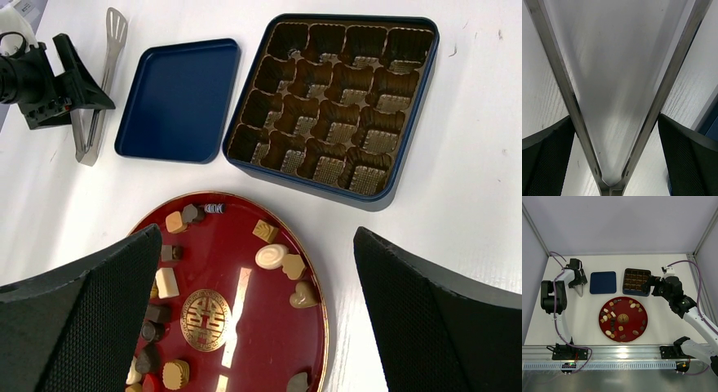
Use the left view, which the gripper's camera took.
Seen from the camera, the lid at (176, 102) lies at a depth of 480 millimetres.
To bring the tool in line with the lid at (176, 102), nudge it left.
